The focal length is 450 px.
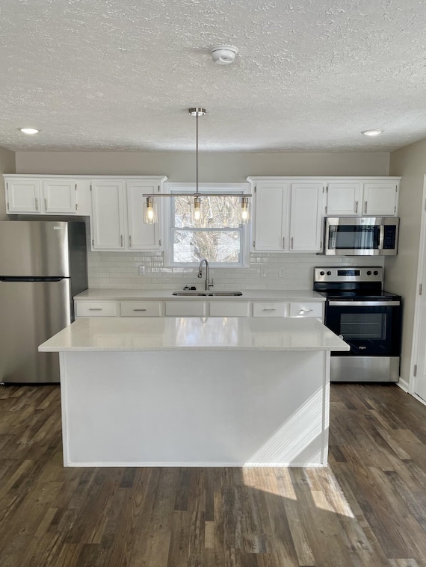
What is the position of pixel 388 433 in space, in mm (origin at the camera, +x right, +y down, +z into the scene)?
(1346, 1155, 3424)

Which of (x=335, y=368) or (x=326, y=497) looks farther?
(x=335, y=368)

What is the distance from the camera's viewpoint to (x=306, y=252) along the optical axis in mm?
4789

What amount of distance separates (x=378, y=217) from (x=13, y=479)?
3.99 metres

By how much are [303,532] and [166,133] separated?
317 centimetres

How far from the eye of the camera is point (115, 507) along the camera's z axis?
8.07 feet

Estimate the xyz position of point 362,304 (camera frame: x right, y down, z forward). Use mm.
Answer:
(1481, 210, 4465)

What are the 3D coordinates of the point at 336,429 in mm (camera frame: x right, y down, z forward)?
(966, 1141, 3478)

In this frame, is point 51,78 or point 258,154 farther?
point 258,154

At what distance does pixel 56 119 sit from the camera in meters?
3.42

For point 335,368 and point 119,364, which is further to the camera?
point 335,368

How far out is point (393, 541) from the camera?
2198 mm

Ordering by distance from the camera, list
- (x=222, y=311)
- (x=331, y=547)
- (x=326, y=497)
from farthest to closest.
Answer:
(x=222, y=311) → (x=326, y=497) → (x=331, y=547)

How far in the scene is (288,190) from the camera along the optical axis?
4.73 meters

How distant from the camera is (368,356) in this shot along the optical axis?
454cm

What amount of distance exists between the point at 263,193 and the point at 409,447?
2.76m

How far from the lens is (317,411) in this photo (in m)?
2.92

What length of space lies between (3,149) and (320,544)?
451cm

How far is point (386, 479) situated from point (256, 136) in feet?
9.55

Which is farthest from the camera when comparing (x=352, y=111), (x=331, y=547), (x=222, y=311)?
(x=222, y=311)

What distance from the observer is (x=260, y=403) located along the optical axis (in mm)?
2911

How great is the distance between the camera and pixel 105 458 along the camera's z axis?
9.54ft

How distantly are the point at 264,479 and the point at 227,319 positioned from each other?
1150mm
